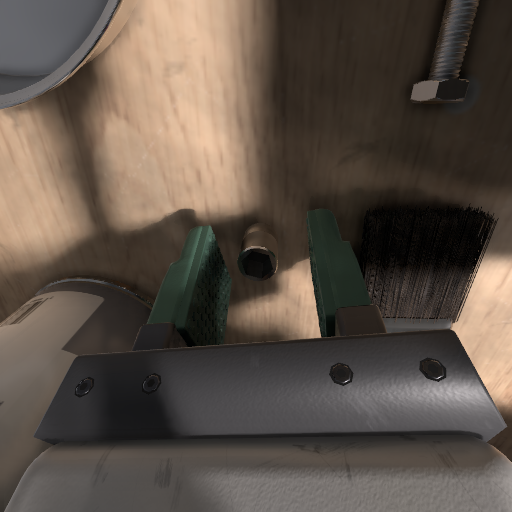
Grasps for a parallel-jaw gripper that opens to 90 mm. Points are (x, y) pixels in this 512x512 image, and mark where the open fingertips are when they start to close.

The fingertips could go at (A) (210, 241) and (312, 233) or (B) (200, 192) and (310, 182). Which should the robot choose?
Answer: A

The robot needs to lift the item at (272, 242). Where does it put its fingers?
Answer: [[221, 237], [299, 248]]

